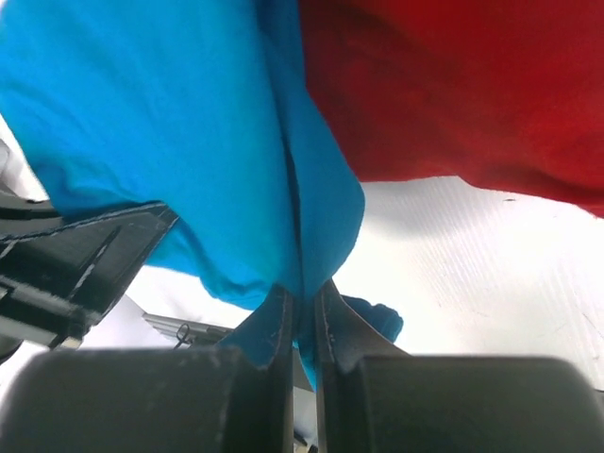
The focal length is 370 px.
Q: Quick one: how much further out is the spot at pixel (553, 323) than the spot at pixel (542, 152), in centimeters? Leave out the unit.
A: 9.4
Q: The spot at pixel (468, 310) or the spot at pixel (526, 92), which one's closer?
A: spot at pixel (526, 92)
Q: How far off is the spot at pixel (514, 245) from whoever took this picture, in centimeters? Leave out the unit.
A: 24.1
